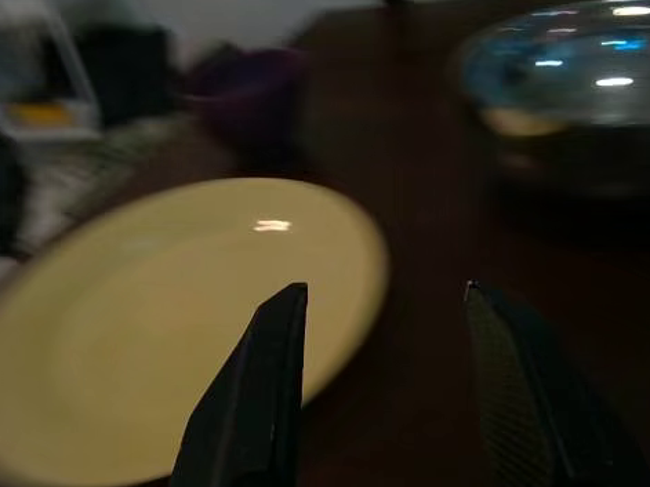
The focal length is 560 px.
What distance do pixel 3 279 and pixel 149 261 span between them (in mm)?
102

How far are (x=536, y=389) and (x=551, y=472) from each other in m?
0.011

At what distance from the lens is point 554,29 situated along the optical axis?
31.0cm

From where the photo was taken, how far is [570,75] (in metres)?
0.303

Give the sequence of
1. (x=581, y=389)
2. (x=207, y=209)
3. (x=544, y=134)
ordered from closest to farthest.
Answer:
(x=581, y=389)
(x=544, y=134)
(x=207, y=209)

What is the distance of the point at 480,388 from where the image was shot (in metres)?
0.096

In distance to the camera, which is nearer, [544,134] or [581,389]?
[581,389]

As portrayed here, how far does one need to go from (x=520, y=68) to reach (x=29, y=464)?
0.963 ft

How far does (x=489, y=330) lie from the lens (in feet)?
0.306

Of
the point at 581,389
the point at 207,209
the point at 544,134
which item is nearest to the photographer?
the point at 581,389

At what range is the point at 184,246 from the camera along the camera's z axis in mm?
317

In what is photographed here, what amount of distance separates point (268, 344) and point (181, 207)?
0.262 m

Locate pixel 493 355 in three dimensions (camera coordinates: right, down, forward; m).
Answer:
(0.027, 0.018, 0.090)

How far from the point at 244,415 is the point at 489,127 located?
22.1cm

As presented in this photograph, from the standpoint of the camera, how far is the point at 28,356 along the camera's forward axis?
0.258m

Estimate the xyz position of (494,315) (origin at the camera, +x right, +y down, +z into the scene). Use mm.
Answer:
(27, 11, 90)

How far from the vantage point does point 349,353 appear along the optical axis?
222 millimetres

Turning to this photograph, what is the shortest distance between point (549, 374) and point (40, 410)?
0.218m

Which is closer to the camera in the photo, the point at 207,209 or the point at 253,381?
the point at 253,381

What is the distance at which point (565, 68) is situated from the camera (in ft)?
1.002

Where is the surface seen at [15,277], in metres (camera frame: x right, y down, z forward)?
(-0.186, 0.021, 0.337)

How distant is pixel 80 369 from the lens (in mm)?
251
